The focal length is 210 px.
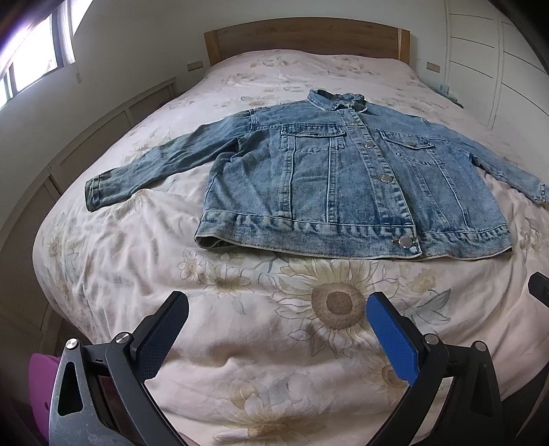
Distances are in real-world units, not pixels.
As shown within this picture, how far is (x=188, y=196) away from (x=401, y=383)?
34.4 centimetres

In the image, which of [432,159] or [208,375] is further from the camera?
[432,159]

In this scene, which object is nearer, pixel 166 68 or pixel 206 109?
pixel 206 109

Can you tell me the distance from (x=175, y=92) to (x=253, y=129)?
1.901m

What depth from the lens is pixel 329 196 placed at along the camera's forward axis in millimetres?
249

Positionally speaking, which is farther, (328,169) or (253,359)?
(328,169)

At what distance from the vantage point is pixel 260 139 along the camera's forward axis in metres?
0.376

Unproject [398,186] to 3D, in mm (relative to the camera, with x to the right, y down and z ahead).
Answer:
(163, -59, 246)

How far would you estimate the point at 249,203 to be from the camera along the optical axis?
261 mm

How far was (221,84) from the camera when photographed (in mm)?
976

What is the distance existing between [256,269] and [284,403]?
5.10 inches

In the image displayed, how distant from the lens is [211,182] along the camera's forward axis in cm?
29.4

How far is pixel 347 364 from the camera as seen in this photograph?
13.8cm

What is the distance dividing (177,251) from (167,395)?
0.527 ft

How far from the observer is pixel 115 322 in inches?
7.19

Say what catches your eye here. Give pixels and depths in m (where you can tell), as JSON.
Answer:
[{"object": "denim jacket", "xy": [343, 178], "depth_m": 0.271}, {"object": "wooden headboard", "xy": [305, 37]}, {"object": "window", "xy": [31, 58]}]

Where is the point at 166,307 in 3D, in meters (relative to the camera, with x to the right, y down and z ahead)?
(-0.054, 0.037, 0.088)

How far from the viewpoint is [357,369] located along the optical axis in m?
0.134
